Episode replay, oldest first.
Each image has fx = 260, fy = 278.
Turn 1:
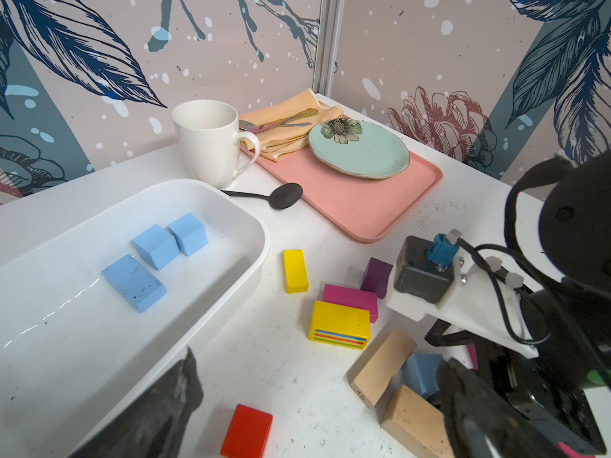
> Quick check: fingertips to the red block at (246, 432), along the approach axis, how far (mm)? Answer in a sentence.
Along the gripper's pointing direction, the red block at (246, 432) lies ahead of the fingertips by 41mm.
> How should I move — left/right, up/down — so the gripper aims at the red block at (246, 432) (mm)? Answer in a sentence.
Pointing the fingers straight at the red block at (246, 432) calls for a shift of 51mm to the left and 123mm down.
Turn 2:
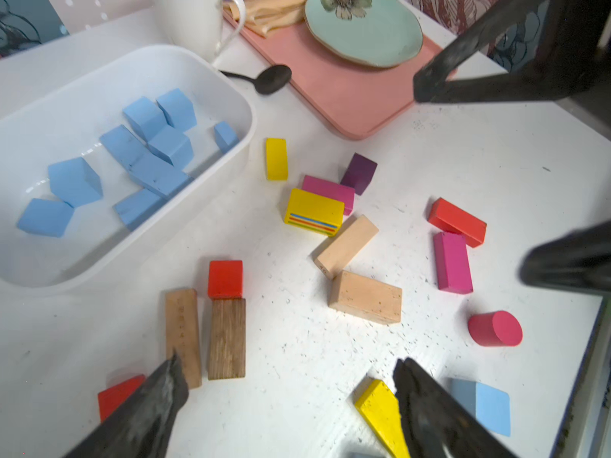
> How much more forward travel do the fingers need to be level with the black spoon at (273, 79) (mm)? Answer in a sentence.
In the gripper's forward direction, the gap from the tips to the black spoon at (273, 79) measures 328mm.
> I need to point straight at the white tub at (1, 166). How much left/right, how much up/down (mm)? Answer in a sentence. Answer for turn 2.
In the plane at right angles to the fingers, the tool must move to align with the white tub at (1, 166) by 258mm to the left and 26mm up.
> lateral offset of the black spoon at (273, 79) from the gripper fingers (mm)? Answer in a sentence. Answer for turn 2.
The lateral move that lines the hand up with the black spoon at (273, 79) is 18mm to the left.
